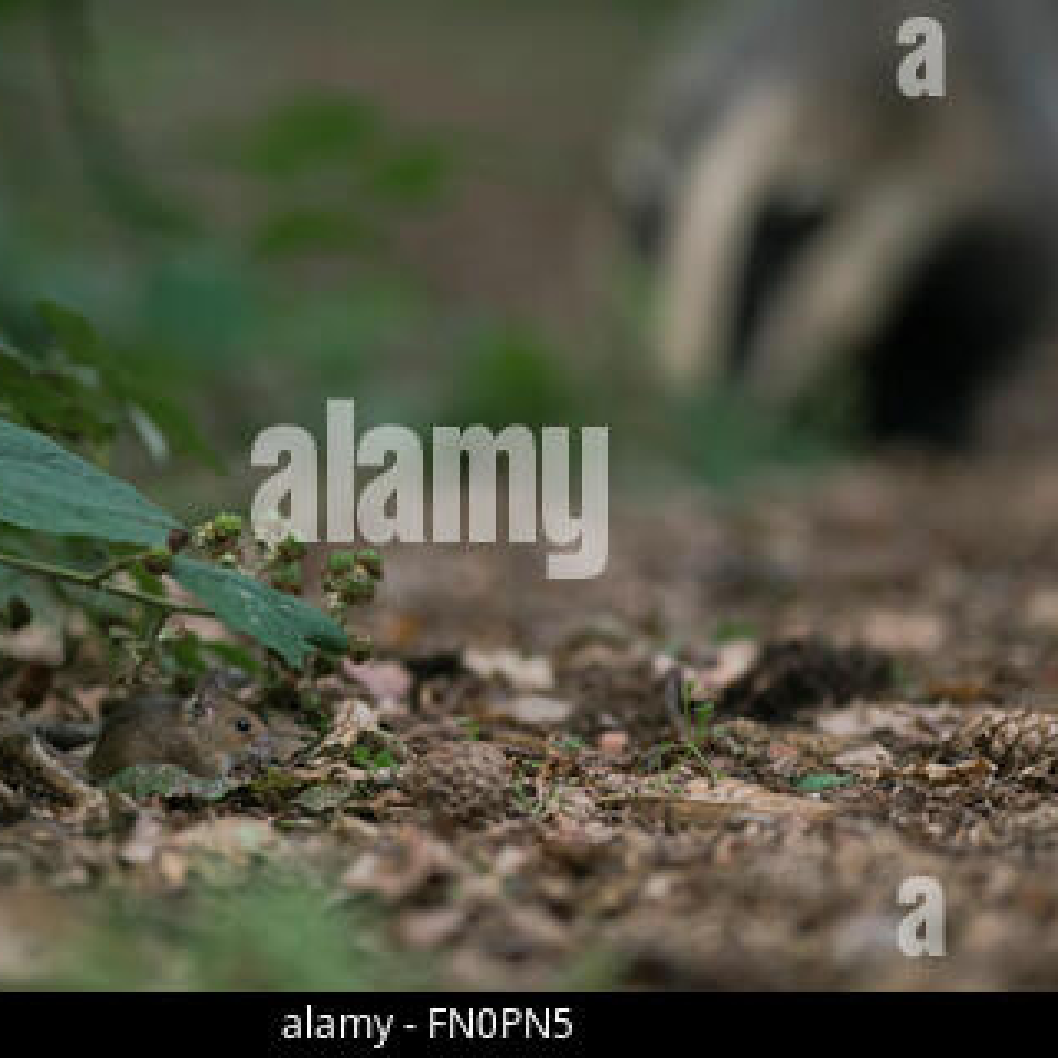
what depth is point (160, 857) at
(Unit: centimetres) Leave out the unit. 95.6
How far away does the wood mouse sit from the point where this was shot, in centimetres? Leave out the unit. 105.2
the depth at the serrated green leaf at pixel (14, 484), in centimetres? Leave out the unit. 93.6
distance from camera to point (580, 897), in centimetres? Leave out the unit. 93.3
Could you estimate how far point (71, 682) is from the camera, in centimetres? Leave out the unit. 117.2
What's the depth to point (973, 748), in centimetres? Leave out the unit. 110.4
